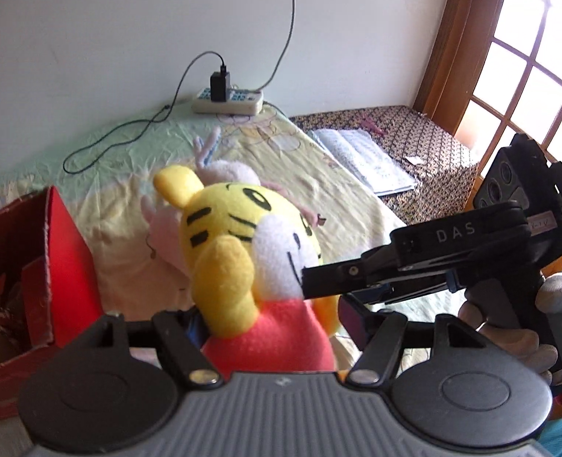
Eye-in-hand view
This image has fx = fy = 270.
The spot at pixel column 247, row 331: more than 14 centimeters from the lens or not? (Y/N) N
How far does the camera sit from the spot at pixel column 384, row 60? 88.2 centimeters
What distance separates the spot at pixel column 292, row 56 from the camera? 70.1 centimeters
Which of the two, the spot at pixel column 108, row 117 or the spot at pixel column 223, row 162, is further from the camera? The spot at pixel column 108, row 117
Farther one, the spot at pixel column 332, row 223 or the spot at pixel column 420, row 129? The spot at pixel column 420, row 129
What's the as-the-crow-flies distance from the spot at pixel column 223, row 162 to the spot at pixel column 420, row 129? 101.5 centimeters
